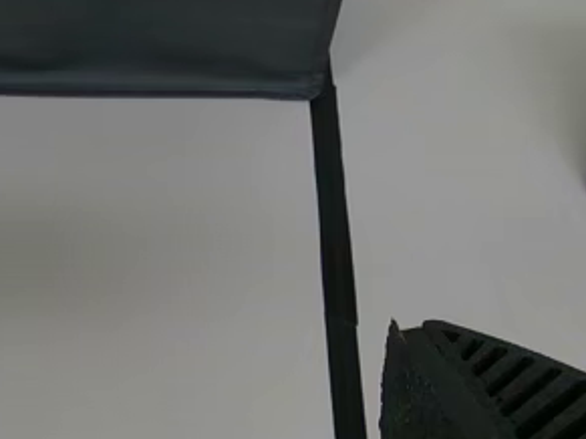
Can you tell if the surface at (470,417) is closer to the camera than the surface at (508,260)? True or false?

True

Can you tell if the surface at (339,226) is closer to the camera than the surface at (542,385)? True or false?

False

How much distance lies between the surface at (508,260) and the surface at (333,172), point to point? In centimetres, please.

12.2

How far into the scene is the surface at (212,290), counting from the camera? In centimetres, please.

47.3

Estimate depth: the surface at (333,172). In centimetres, please.

53.1

What's the straight distance from the surface at (542,385) over to the surface at (470,417)? In centimetres, please.

1.2

How far is the surface at (345,315) from where the picture was taken? In centimetres, please.

47.9

